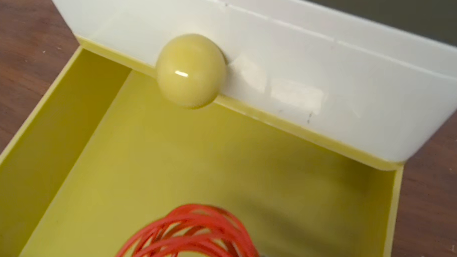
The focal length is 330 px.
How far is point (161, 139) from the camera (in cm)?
23.5
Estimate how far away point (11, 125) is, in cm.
25.9
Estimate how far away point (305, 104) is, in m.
0.143
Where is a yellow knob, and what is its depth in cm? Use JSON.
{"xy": [190, 68], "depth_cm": 12.9}
